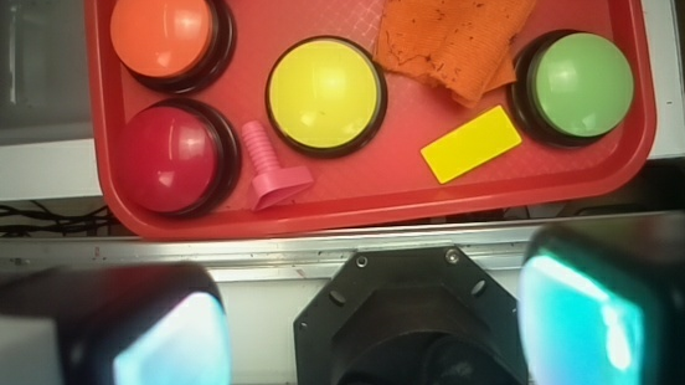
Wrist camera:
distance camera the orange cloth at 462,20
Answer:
The camera is 27.2 centimeters from the orange cloth at 462,20.
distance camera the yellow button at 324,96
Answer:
The camera is 27.1 centimeters from the yellow button at 324,96.
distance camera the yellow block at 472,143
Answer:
The camera is 28.9 centimeters from the yellow block at 472,143.
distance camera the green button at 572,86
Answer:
The camera is 27.2 centimeters from the green button at 572,86.
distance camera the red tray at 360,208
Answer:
The camera is 29.0 centimeters from the red tray at 360,208.
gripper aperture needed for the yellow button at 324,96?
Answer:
It's about 8.2 centimeters across.
